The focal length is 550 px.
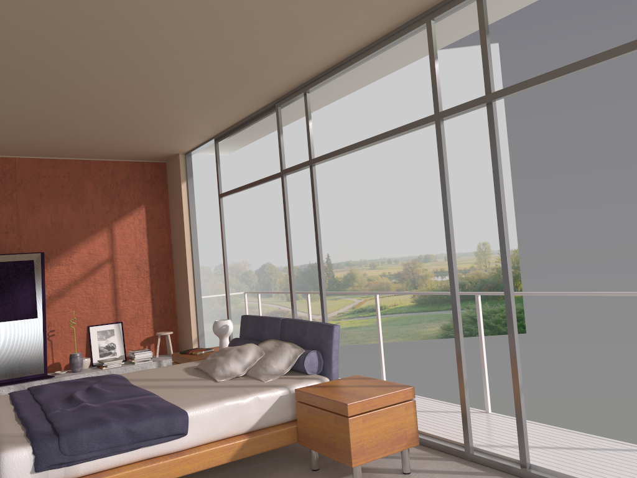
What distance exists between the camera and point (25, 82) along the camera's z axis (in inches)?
184

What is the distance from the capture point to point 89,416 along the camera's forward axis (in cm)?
344

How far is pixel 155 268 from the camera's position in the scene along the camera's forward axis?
8.20 metres

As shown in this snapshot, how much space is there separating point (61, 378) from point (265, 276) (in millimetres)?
18080

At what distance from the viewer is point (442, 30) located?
430 cm

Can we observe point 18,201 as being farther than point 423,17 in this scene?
Yes

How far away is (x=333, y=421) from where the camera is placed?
3.51m

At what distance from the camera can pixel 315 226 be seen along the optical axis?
531 centimetres

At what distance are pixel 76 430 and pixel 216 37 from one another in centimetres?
282

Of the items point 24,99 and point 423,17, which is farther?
point 24,99

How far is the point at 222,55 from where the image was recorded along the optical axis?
4.42m

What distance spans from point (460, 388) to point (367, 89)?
22.3m

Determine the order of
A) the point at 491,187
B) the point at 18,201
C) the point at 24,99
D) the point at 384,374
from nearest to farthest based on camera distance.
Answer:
the point at 24,99 < the point at 384,374 < the point at 18,201 < the point at 491,187

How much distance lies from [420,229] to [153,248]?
57.4 ft

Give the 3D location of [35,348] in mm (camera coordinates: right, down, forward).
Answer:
(-3508, 1359, 6829)

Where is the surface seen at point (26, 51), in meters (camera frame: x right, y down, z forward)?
(-2.15, -1.38, 4.05)

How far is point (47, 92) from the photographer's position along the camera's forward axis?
16.3 feet

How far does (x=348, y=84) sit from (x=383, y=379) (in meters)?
3.01

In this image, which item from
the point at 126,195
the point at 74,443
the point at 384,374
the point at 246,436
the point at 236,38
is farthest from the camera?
the point at 126,195

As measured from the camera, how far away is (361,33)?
13.9ft

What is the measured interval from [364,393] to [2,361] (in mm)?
5099

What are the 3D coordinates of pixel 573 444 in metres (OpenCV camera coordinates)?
(1.73, 1.39, 3.74)
